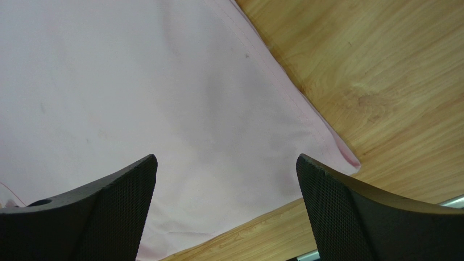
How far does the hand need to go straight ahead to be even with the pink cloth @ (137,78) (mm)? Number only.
127
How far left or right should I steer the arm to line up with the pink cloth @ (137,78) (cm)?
left by 10.1
